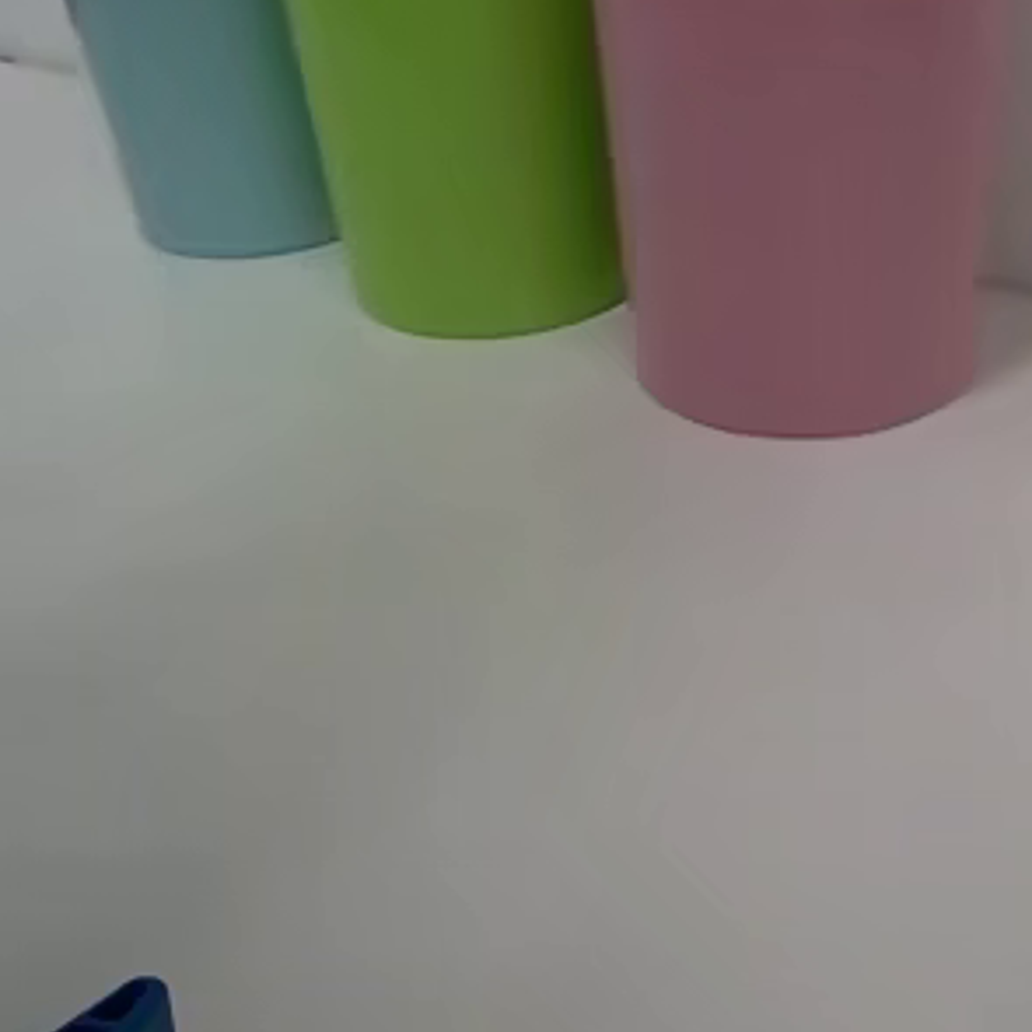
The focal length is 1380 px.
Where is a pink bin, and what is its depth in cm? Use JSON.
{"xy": [799, 78], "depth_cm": 46.1}
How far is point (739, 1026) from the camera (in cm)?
33.9
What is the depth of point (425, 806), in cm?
40.3
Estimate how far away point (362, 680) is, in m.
0.45
